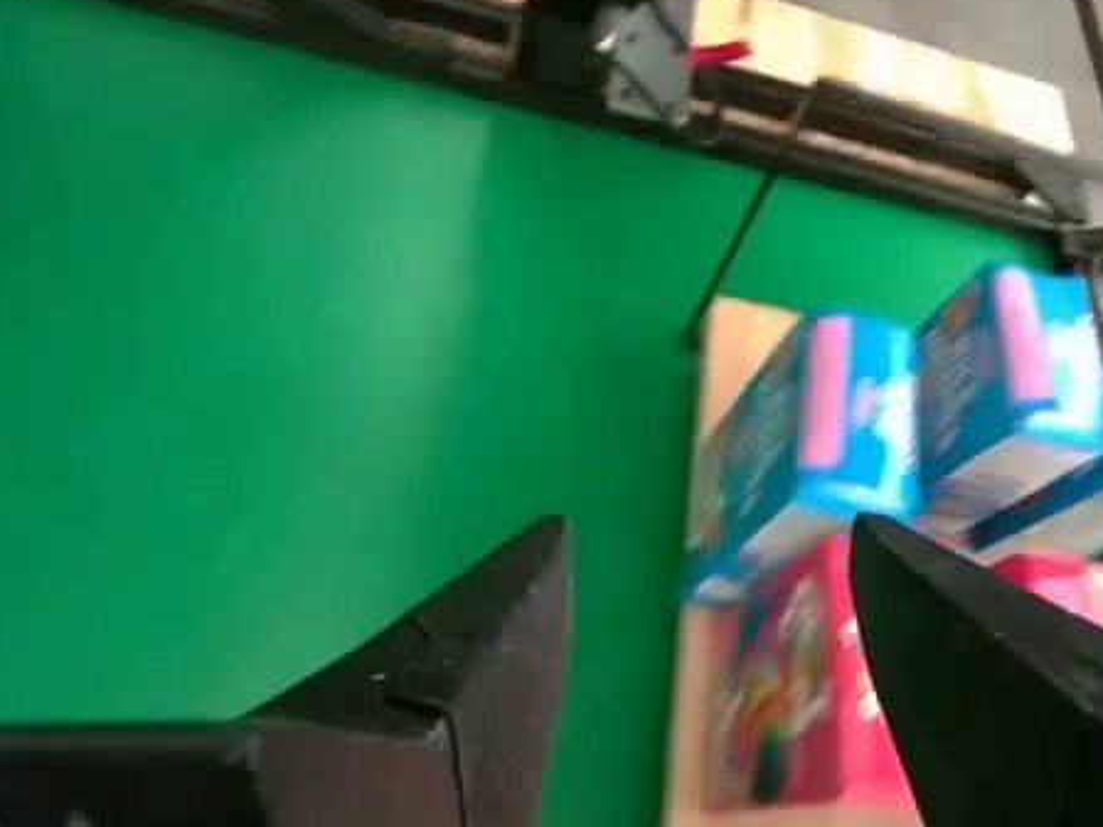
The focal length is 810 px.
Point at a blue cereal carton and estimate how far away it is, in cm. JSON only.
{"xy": [811, 449], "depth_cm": 24.0}
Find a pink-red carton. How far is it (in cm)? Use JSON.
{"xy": [798, 734], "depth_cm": 23.0}
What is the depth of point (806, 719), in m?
0.227
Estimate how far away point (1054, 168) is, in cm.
57.7
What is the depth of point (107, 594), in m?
0.323
